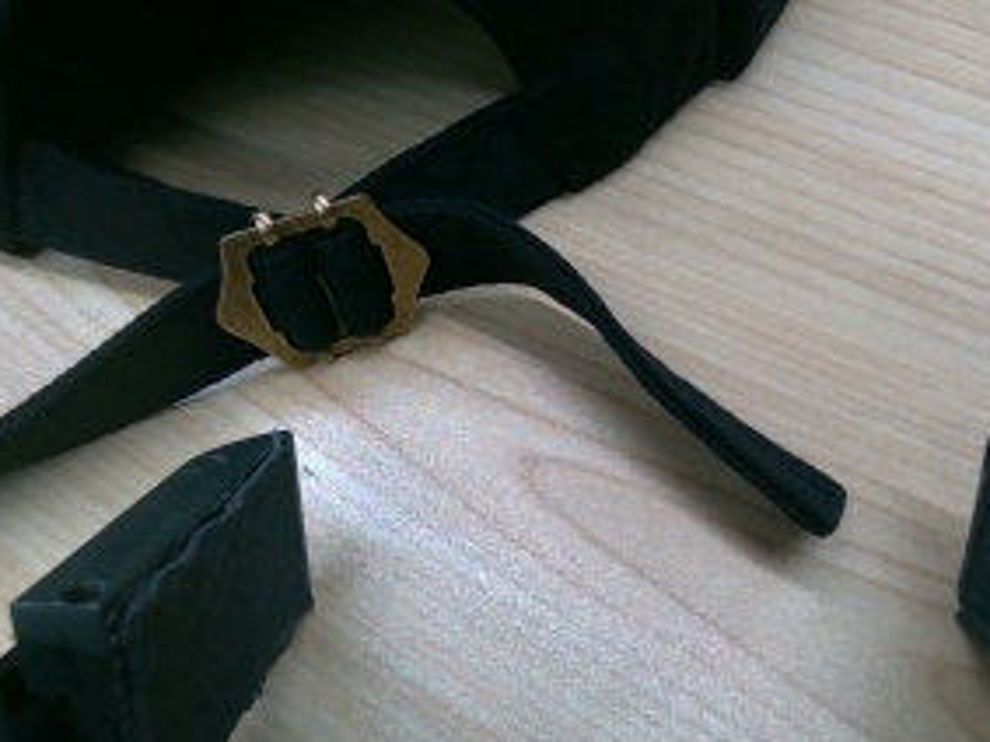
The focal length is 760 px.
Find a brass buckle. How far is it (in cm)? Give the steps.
Position in the image: (243, 323)
Edges: (218, 309), (422, 249)
Span in pixels = sqrt((422 - 218)^2 + (309 - 249)^2) = 213 px
Real span ≈ 2.9 cm
Depth = focal length * real span / span in pixels = 760 * 2.9 / 213 = 10.3 cm
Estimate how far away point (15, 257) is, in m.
0.127
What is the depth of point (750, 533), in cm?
10.2
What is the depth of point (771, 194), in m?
0.132
